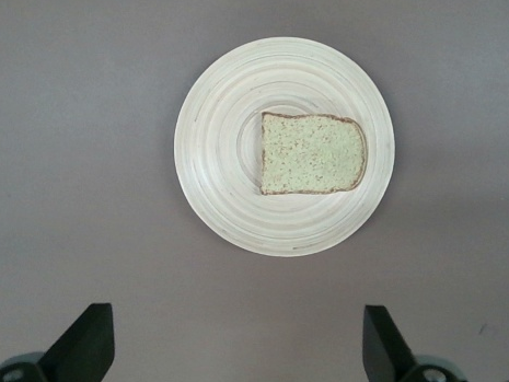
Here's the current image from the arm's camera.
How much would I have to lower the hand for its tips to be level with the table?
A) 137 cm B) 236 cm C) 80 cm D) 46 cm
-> D) 46 cm
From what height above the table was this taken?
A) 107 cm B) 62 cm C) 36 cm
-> B) 62 cm
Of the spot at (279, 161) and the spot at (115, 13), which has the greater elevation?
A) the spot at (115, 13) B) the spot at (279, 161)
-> B) the spot at (279, 161)
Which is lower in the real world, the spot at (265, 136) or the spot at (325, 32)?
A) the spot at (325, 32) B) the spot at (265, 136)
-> A) the spot at (325, 32)
